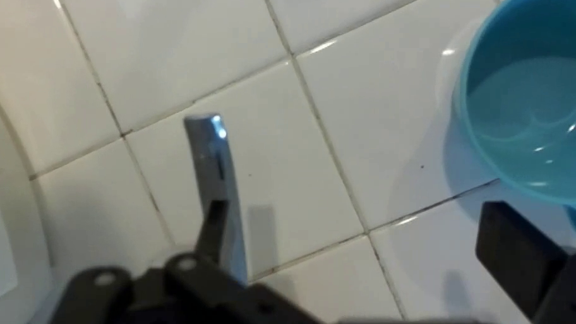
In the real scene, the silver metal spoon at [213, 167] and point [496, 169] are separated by 5 in, point to point.
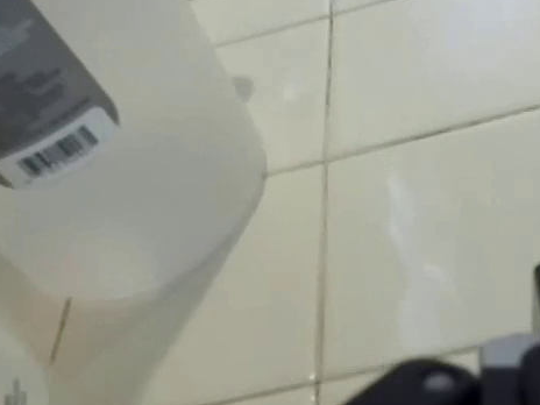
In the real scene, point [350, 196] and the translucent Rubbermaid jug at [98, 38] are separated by 5 in, point to point.
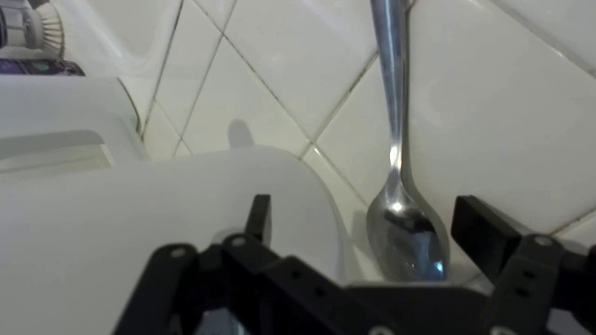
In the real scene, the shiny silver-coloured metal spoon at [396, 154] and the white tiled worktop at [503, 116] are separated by 2 in, point to point.
